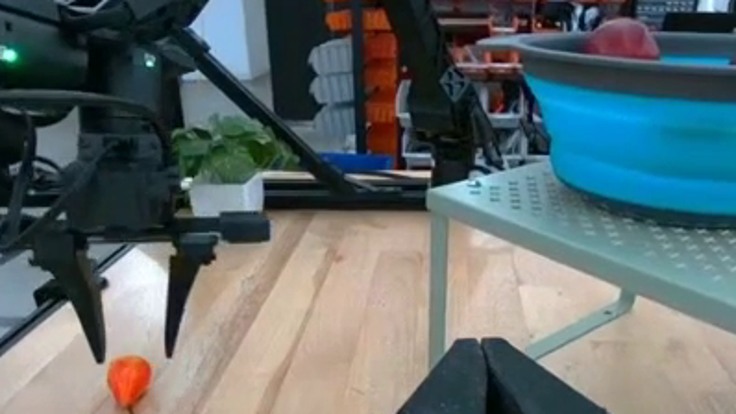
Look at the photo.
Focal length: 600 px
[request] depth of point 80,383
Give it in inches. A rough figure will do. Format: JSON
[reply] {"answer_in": 18}
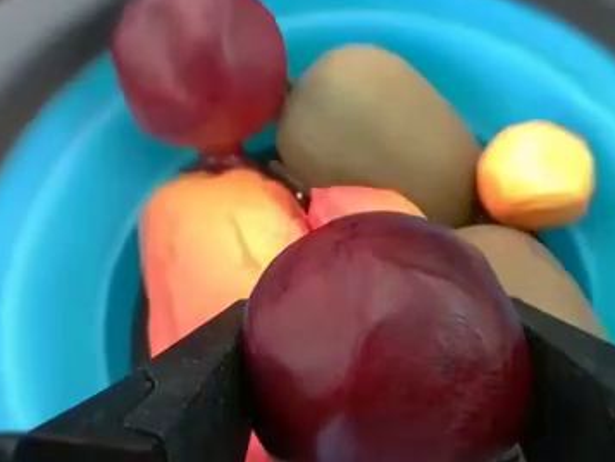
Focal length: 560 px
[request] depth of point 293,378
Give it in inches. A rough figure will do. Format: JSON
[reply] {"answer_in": 3}
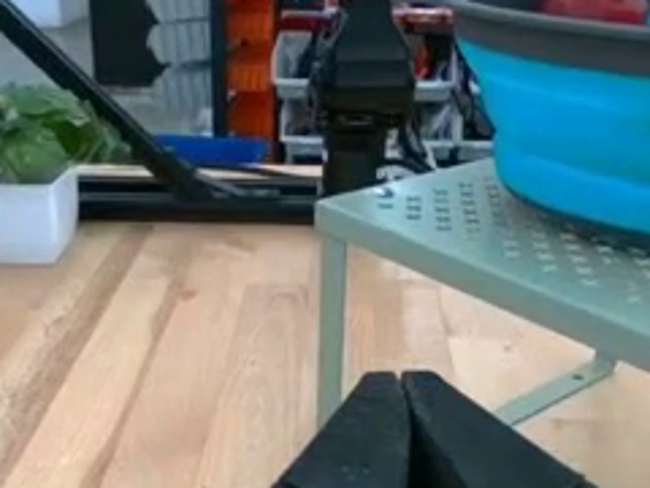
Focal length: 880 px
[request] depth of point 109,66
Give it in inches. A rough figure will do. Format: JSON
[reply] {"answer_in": 177}
